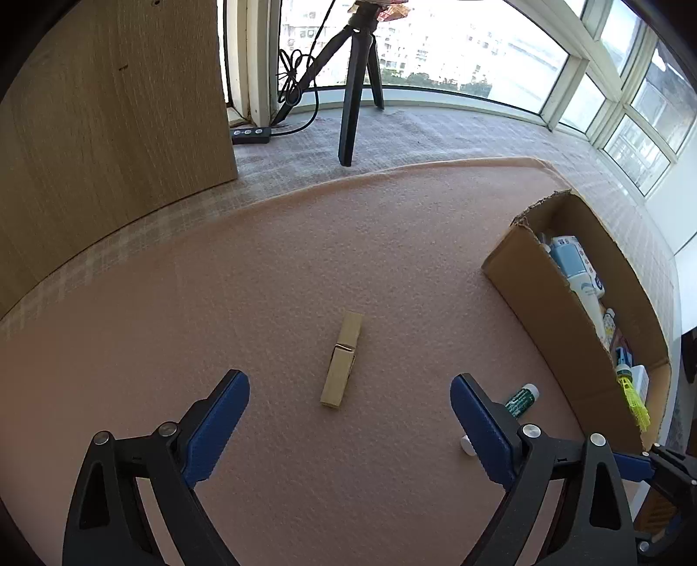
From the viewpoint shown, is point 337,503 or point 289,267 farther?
point 289,267

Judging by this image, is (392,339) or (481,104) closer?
(392,339)

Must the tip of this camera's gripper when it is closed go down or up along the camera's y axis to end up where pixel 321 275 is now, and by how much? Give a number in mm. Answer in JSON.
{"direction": "up", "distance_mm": 50}

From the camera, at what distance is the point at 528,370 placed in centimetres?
17.5

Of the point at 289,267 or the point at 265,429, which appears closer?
the point at 265,429

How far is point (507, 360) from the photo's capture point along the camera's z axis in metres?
0.177

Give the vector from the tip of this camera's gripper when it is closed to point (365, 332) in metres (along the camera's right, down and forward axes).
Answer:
(0.010, -0.011, 0.045)

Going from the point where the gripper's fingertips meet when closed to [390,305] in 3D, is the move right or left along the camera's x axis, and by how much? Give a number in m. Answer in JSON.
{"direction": "right", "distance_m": 0.029}

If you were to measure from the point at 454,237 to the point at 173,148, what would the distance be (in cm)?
27.0

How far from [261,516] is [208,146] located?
28.9 centimetres

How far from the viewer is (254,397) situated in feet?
0.479

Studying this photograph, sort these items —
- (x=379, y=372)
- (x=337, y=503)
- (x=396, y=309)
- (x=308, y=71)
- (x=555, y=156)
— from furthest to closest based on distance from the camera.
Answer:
1. (x=555, y=156)
2. (x=308, y=71)
3. (x=396, y=309)
4. (x=379, y=372)
5. (x=337, y=503)

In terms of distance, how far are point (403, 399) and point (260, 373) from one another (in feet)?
0.296

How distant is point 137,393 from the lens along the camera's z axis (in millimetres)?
131

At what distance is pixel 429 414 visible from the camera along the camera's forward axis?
0.505 feet

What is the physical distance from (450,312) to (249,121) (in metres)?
0.338

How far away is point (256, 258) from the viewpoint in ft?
0.628

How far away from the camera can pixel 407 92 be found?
1.247 feet

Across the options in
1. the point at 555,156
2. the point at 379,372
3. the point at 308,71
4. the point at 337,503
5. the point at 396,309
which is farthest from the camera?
the point at 555,156

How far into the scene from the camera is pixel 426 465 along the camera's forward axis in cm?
13.8

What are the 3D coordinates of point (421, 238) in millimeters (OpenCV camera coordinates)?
(61, -50, 221)

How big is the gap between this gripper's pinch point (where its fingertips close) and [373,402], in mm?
41

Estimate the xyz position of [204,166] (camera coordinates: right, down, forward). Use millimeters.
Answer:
(-138, -123, 204)

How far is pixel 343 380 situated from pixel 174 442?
0.331 ft

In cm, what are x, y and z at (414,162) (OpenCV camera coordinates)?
(7.6, -15.9, 28.3)

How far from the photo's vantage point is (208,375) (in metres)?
0.147

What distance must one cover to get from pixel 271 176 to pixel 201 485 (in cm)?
26.8
